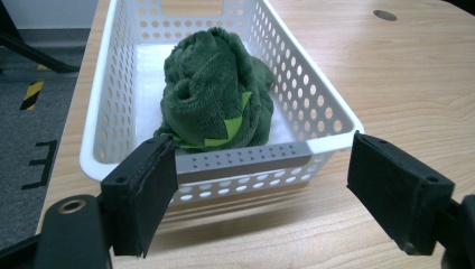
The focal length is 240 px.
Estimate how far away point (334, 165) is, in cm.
23.5
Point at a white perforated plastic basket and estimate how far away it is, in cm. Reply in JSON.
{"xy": [315, 122], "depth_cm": 20.8}
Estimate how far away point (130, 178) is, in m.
0.066
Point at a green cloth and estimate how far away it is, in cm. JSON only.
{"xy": [216, 105], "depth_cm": 15.8}
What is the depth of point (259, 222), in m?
0.192
